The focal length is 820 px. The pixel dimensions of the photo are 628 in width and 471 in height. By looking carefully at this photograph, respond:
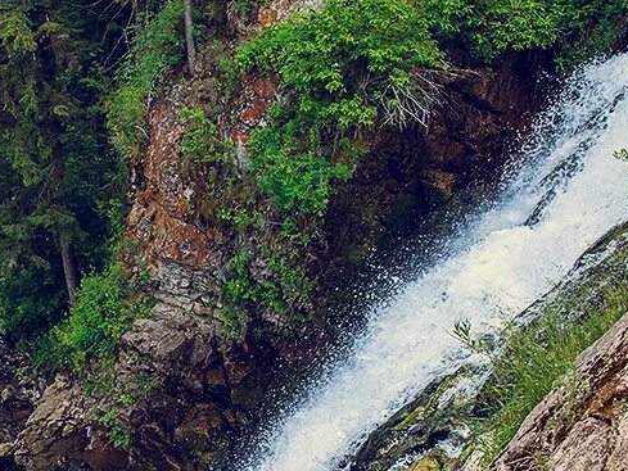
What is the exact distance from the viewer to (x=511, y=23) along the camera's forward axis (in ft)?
51.3

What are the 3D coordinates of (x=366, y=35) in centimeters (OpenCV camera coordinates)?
(82, -340, 1485)

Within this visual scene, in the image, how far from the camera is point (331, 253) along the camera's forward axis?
1542cm

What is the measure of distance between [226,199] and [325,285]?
2.43 metres

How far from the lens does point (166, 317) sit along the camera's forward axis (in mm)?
15258

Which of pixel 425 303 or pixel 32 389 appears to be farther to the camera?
pixel 32 389

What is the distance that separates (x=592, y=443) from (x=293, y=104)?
11.0m

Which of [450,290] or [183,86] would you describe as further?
[183,86]

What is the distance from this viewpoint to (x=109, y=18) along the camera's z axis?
19.0 m

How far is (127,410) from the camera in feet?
48.7

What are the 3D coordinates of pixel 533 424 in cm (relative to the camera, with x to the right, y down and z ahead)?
(141, 125, 562)

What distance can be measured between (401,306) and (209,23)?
6.95m

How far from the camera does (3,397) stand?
17.4 metres

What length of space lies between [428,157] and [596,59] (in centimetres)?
316

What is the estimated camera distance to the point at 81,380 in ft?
51.6

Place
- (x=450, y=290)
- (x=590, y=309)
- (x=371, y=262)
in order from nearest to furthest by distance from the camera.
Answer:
(x=590, y=309) → (x=450, y=290) → (x=371, y=262)

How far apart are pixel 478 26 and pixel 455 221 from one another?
3.55 meters

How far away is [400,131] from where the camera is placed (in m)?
15.4

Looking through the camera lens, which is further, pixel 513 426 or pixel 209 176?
pixel 209 176

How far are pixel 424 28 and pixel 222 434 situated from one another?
803 cm

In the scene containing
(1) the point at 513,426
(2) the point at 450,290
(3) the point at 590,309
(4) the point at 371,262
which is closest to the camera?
(1) the point at 513,426

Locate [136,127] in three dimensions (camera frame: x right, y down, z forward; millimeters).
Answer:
(-3604, -2168, 16543)

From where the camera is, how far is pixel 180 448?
48.9ft
